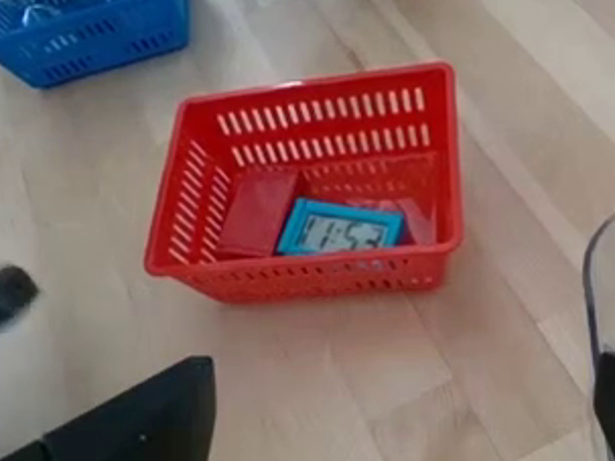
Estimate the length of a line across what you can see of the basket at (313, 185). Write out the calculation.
Real size: about 11.6 cm
Opposite edges: (293, 84), (308, 295)
Size in pixels = sqrt((308 - 293)^2 + (295 - 84)^2) = 212 px
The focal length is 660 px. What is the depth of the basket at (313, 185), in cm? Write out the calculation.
Distance = focal length * real size / size in pixels = 660 * 11.6 / 212 = 36.1 cm
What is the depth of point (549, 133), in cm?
37.3
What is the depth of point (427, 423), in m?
0.31
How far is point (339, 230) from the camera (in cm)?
35.4
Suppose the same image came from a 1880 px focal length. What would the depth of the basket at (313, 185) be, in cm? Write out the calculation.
Distance = focal length * real size / size in pixels = 1880 * 11.6 / 212 = 102.9 cm
